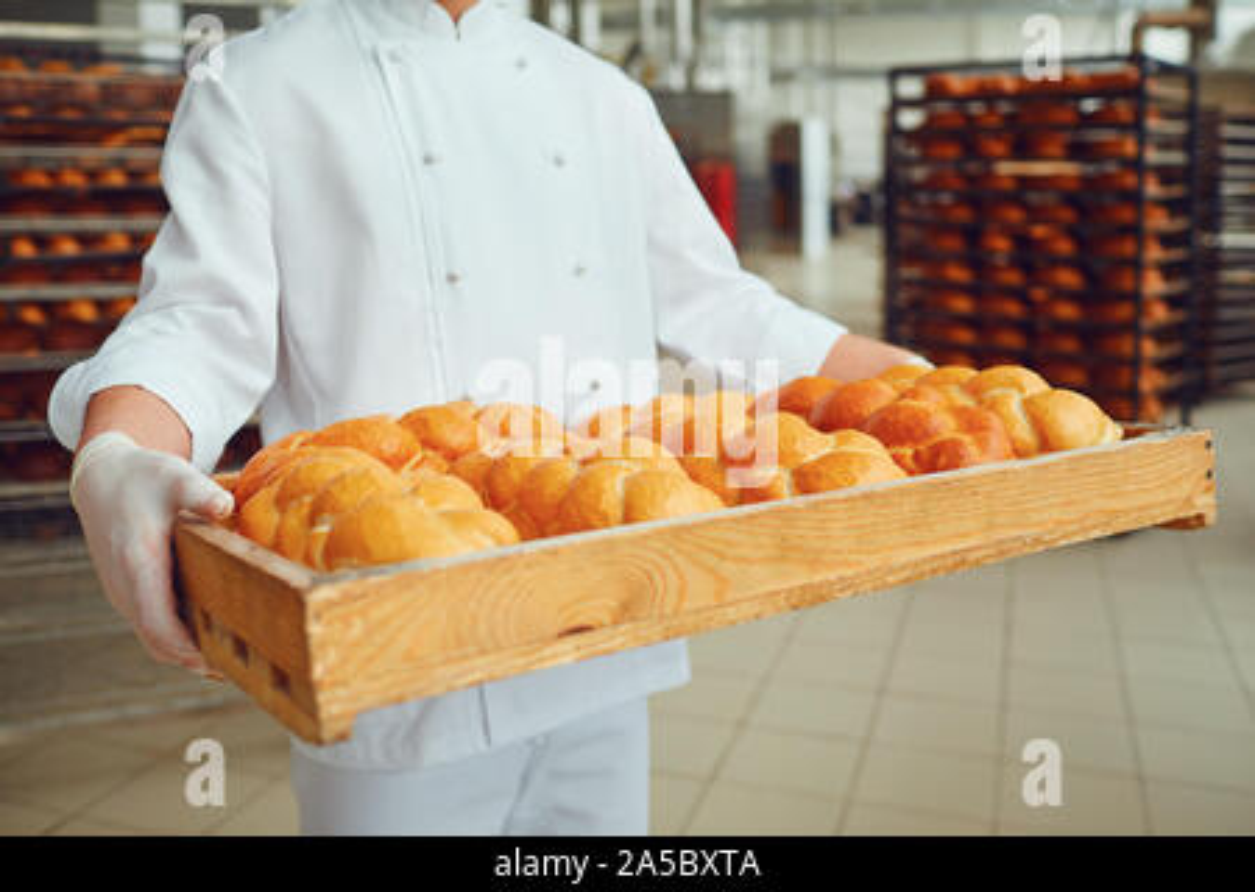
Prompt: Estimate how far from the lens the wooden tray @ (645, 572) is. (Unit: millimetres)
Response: approx. 1210 mm

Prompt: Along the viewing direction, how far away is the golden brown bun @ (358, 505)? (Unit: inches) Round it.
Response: approx. 47 in

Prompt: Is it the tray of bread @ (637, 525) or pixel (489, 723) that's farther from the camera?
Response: pixel (489, 723)

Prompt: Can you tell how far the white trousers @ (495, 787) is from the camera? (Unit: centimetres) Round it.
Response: approx. 177 cm

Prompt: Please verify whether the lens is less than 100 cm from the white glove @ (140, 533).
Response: no

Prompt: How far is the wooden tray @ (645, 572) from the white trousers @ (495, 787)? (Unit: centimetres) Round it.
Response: approx. 64 cm

